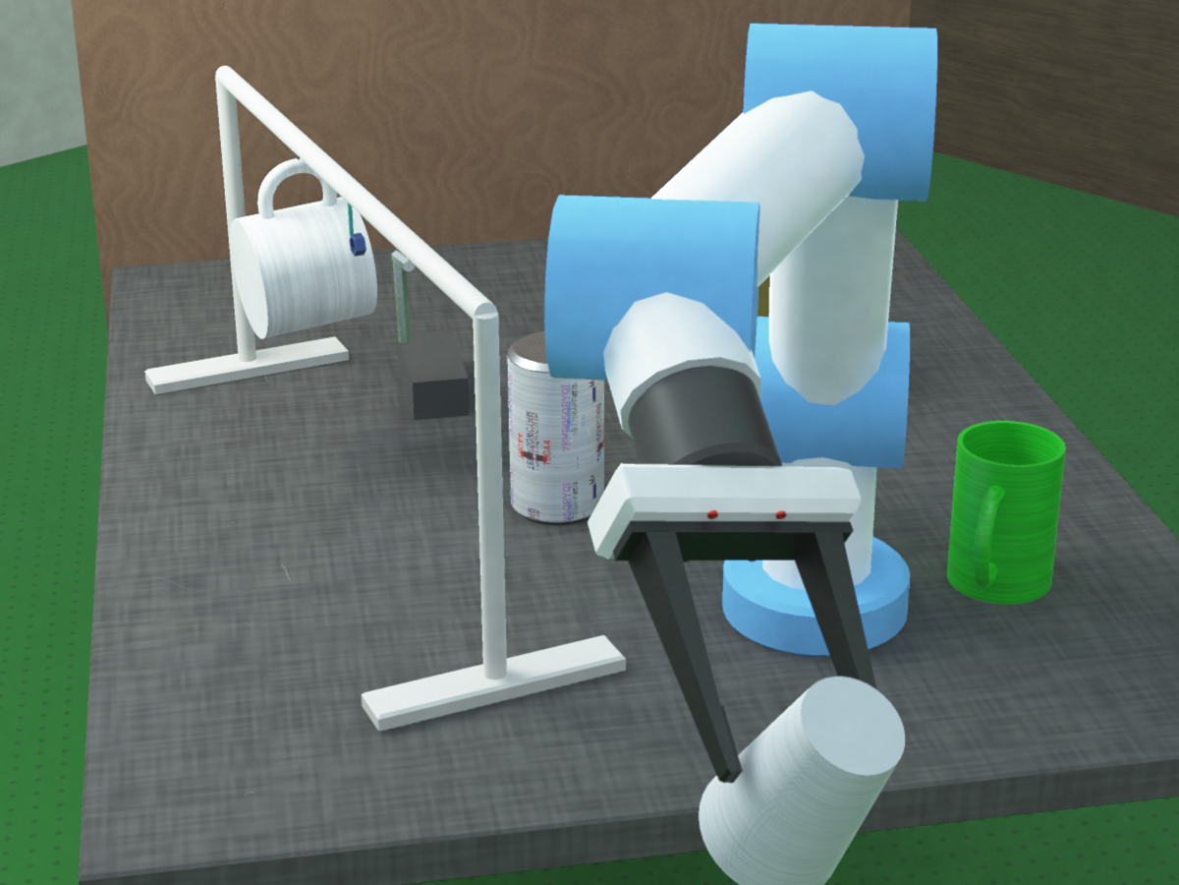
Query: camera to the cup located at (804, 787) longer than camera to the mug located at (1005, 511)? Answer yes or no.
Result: no
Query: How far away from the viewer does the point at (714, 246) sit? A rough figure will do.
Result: 1.0 m
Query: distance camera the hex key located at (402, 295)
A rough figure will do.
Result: 1.3 m
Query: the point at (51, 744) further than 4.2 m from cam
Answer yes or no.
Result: no
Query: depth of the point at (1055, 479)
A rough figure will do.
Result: 1.4 m
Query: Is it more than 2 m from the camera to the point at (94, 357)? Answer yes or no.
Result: yes
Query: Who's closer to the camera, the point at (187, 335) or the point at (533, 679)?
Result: the point at (533, 679)
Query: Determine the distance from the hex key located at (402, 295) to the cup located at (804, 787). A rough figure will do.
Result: 0.5 m
